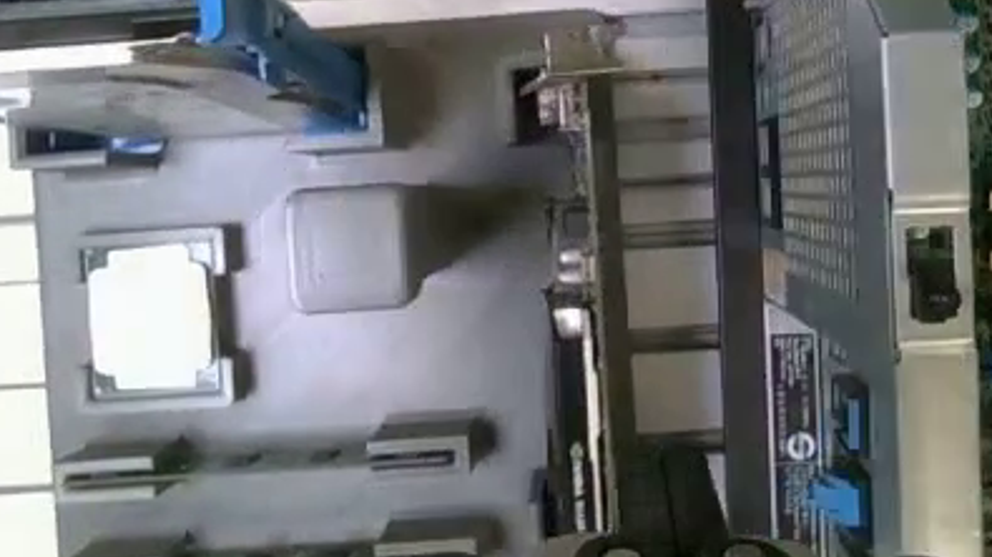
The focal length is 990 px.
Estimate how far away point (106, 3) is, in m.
0.218
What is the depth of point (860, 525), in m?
0.227
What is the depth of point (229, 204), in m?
0.365
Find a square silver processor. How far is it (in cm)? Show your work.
Position in the image: (149, 279)
Opposite edges: (153, 234), (162, 405)
Apparent size = √((162 - 153)² + (405 - 234)²) = 171 px
Physical size ≈ 6.2 cm
Depth = focal length · physical size / apparent size = 990 · 6.2 / 171 = 35.9 cm
